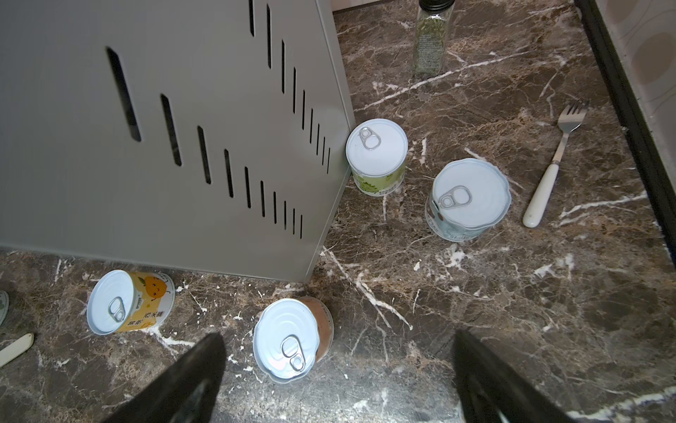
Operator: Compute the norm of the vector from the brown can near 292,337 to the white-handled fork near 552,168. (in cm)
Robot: 35.3 cm
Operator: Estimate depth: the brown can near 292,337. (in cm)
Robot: 24.6 cm
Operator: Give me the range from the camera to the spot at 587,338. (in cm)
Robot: 24.1 cm
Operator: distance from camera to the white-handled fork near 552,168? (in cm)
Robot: 28.7 cm
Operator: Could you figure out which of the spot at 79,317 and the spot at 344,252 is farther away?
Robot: the spot at 79,317
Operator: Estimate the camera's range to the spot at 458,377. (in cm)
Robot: 8.9 cm
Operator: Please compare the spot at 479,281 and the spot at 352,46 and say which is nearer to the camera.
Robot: the spot at 479,281
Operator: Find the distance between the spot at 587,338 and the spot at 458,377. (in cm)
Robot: 26.7 cm
